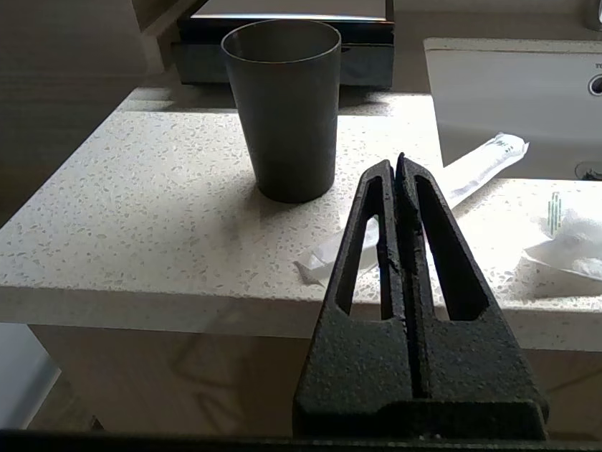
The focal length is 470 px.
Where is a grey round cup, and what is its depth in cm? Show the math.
Pixel: (281, 138)
Edge pixels: (281, 19), (281, 201)
Size in pixels = 201 - 19 = 182 px
Actual size ≈ 13.3 cm
Depth = focal length * actual size / size in pixels = 470 * 13.3 / 182 = 34.3 cm
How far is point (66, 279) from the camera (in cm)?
28.9
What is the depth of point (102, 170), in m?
0.381
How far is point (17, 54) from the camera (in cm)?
56.1
